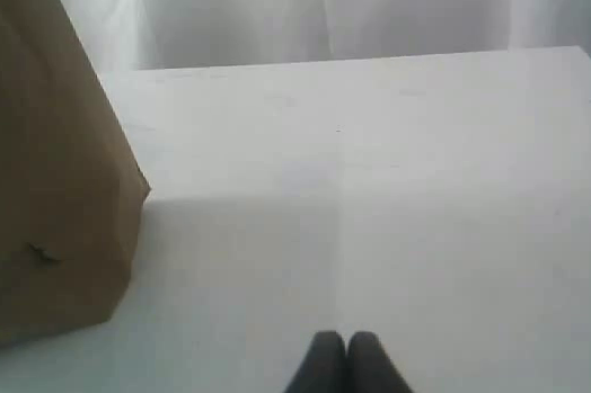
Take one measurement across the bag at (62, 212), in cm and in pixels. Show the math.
Real size ≈ 18.9 cm
Endpoints: (62, 8), (62, 331)
Size in the image = 331 − 8 = 323 px
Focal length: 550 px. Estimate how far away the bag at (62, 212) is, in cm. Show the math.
Distance from the camera = focal length × real size ÷ size in the image = 550 × 18.9 ÷ 323 = 32.2 cm
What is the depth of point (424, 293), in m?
0.36
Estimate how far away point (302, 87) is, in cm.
64.6
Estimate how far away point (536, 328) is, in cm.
33.0
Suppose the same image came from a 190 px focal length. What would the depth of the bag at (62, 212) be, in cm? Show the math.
Distance from the camera = focal length × real size ÷ size in the image = 190 × 18.9 ÷ 323 = 11.1 cm
